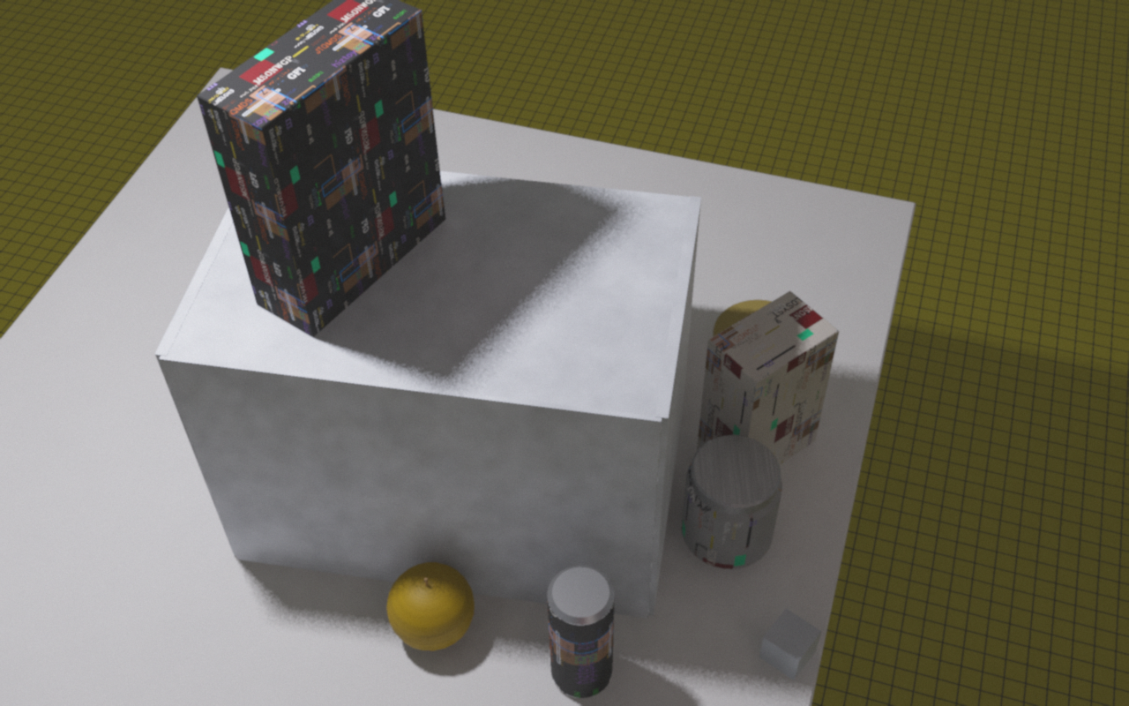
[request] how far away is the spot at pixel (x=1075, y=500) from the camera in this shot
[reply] About 195.8cm.
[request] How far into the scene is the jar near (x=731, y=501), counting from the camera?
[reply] About 109.5cm.
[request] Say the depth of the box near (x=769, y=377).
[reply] About 110.9cm.
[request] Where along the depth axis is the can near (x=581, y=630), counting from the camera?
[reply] About 99.5cm.
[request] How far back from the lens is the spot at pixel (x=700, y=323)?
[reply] About 136.8cm.
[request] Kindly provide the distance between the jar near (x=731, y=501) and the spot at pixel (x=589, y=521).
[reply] About 13.7cm.
